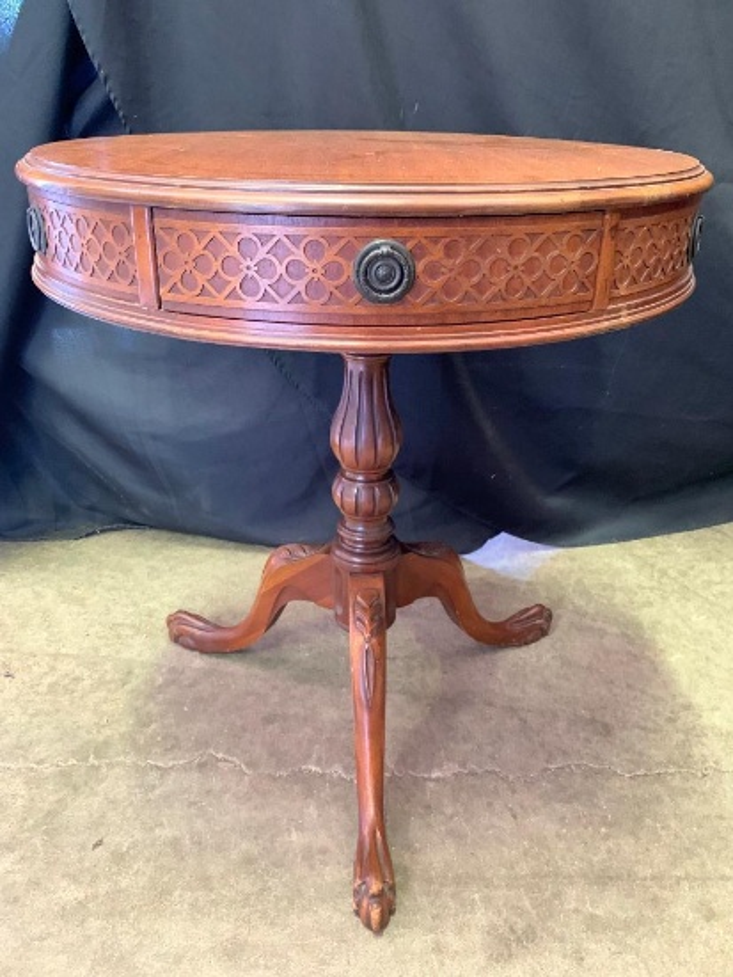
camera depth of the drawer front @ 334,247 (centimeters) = 108.9
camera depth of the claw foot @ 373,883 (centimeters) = 132.8
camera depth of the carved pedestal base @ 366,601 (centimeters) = 145.6
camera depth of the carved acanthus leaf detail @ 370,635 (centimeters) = 143.6
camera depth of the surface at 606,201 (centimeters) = 111.8
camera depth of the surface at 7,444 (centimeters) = 193.1
